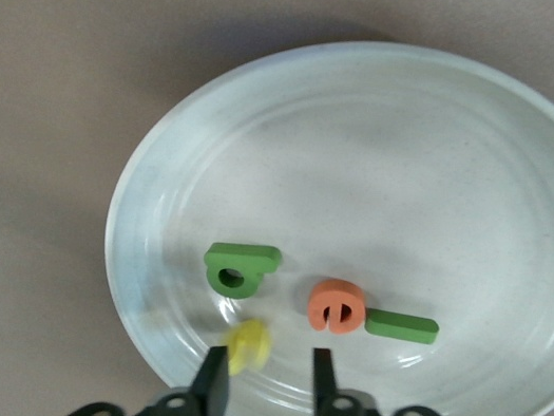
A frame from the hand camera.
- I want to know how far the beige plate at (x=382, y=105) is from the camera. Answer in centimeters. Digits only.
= 14.1
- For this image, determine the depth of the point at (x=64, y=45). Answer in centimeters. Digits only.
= 15.7
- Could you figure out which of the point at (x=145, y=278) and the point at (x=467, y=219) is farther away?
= point at (x=145, y=278)
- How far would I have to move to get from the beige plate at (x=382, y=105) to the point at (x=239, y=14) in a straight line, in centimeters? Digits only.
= 5.8
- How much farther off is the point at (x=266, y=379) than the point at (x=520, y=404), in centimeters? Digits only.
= 3.9
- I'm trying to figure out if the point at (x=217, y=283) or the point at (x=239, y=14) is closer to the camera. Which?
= point at (x=239, y=14)
